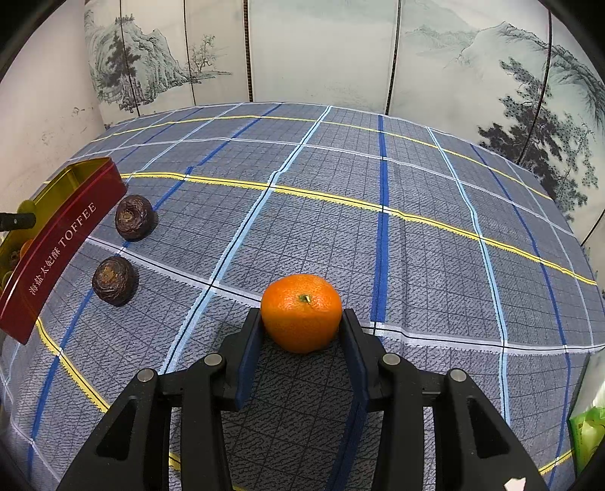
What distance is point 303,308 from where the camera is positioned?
3.90 inches

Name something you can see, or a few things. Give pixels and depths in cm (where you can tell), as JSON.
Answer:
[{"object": "orange mandarin", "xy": [301, 312], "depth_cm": 9.9}, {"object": "green packet", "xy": [588, 434]}, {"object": "blue-grey checked cloth", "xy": [378, 227], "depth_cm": 17.6}]

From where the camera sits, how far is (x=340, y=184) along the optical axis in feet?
0.70

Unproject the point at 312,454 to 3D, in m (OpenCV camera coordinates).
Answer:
(0.006, 0.094, 0.080)

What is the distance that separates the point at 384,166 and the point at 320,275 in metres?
0.17

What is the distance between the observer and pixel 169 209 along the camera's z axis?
0.19 meters

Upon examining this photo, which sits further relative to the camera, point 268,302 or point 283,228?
point 283,228

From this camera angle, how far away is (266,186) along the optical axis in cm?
21.0

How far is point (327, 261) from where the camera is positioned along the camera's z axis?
154 mm

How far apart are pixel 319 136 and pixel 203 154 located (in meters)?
0.16

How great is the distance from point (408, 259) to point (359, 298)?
2.04 inches

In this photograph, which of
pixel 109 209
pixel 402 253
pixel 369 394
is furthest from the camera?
pixel 109 209

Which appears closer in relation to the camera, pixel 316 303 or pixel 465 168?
pixel 316 303

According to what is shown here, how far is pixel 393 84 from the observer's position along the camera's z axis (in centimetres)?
55.1

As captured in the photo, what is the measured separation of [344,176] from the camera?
0.22m

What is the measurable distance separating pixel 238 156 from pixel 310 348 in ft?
0.77

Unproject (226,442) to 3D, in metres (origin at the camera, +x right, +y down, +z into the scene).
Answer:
(-0.036, 0.091, 0.082)

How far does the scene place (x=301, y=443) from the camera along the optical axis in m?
0.08
